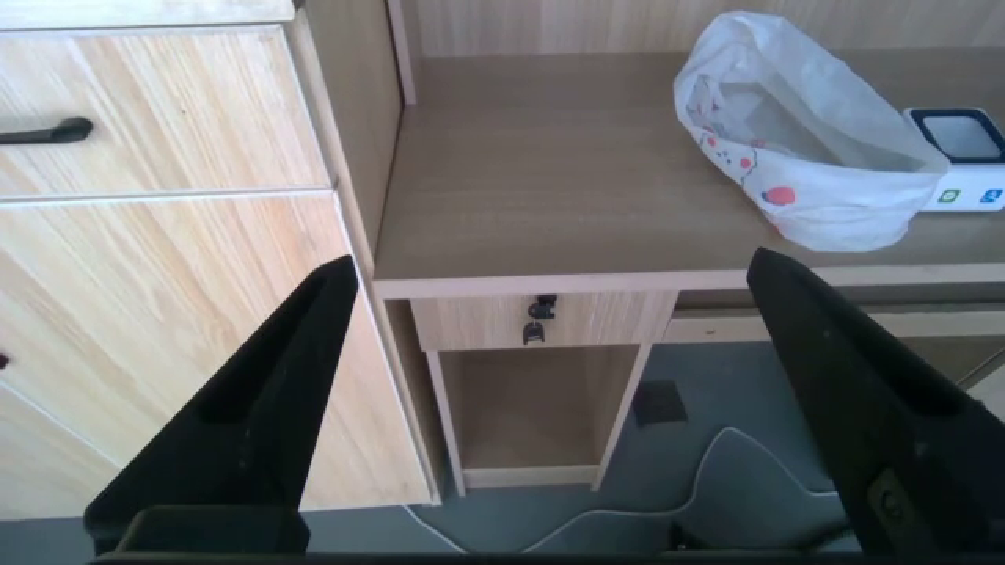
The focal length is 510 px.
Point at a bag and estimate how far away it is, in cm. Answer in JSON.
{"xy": [793, 126], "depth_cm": 64.1}
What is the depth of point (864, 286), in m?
0.59
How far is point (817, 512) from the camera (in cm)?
105.4
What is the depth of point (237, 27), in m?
0.32
